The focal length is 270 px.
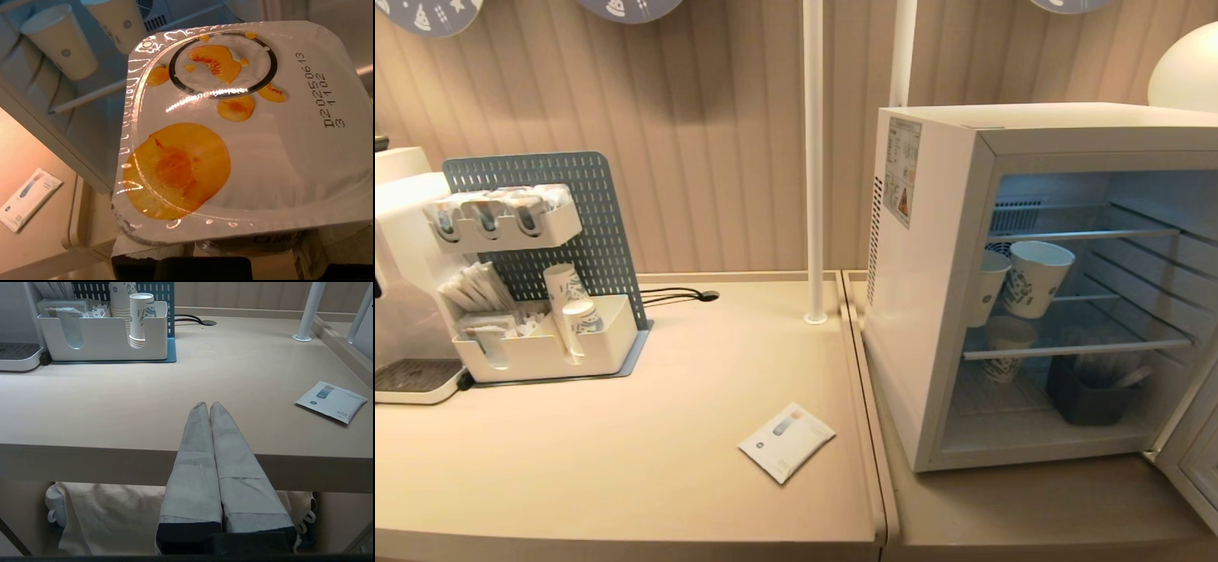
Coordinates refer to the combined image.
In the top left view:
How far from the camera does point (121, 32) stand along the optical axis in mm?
412

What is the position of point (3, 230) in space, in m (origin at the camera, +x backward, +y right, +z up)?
(-0.585, -0.361, -0.181)

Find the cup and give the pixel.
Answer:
(254, 127)

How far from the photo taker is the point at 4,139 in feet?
2.64

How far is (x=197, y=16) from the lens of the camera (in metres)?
0.47

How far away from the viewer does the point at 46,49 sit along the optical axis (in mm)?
405

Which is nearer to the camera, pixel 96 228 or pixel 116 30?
pixel 116 30

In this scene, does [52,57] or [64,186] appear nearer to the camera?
[52,57]

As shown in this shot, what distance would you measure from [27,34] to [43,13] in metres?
0.04

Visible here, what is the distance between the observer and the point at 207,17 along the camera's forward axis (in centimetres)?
47.5

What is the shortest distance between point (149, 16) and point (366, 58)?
0.46 meters

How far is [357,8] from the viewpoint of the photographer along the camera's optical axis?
0.67 m

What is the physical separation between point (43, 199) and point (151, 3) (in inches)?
17.53

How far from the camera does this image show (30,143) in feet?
2.46

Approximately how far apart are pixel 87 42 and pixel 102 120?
182 millimetres

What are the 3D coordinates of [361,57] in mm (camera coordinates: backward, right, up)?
(-563, 378, 178)

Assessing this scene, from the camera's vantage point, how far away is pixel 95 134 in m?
0.53

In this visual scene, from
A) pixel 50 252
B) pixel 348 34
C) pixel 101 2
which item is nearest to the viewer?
pixel 101 2
